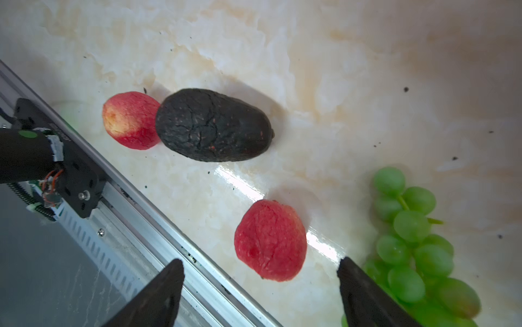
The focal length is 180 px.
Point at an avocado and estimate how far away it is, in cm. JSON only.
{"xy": [209, 126], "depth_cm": 12.9}
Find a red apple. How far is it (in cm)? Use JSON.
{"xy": [131, 108], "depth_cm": 16.5}
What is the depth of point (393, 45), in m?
0.136
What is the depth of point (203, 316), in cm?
20.7
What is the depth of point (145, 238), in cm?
22.7
